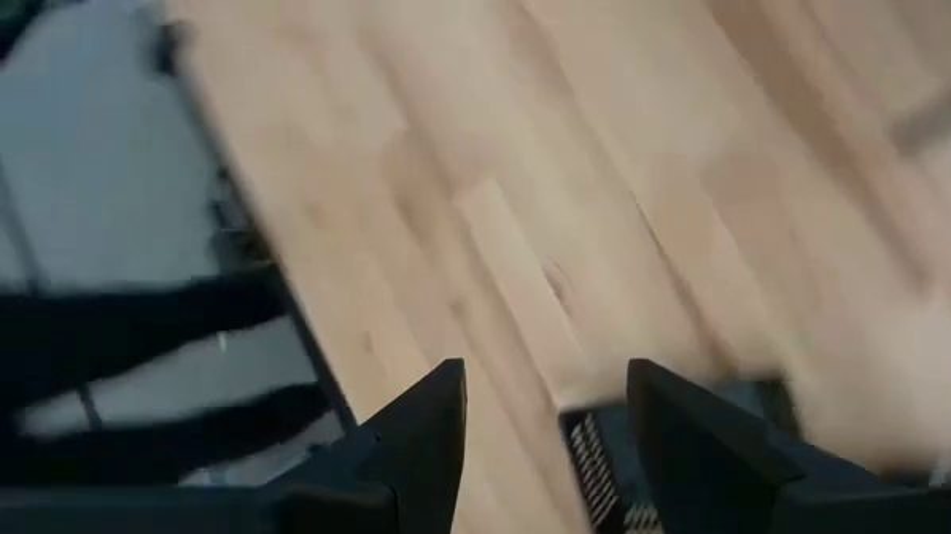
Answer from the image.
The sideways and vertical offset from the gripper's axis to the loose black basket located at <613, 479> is 2.8 inches right and 8.7 inches down.
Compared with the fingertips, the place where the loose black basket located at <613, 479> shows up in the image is lower.
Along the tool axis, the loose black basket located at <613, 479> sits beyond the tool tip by 8.8 inches.
